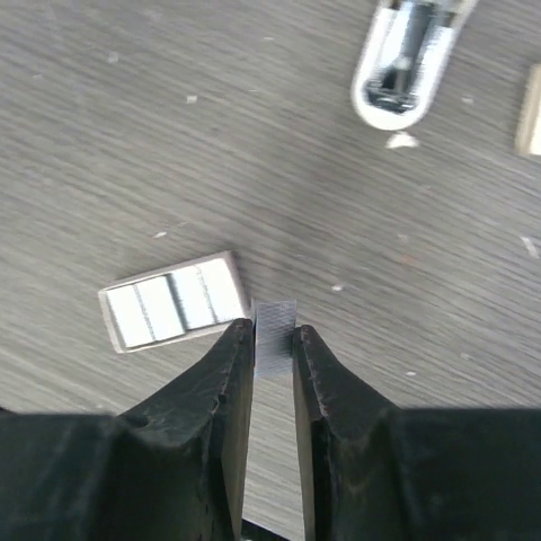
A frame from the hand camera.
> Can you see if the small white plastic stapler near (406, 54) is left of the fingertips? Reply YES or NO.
NO
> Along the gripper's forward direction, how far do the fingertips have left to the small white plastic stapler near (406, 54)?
79 millimetres
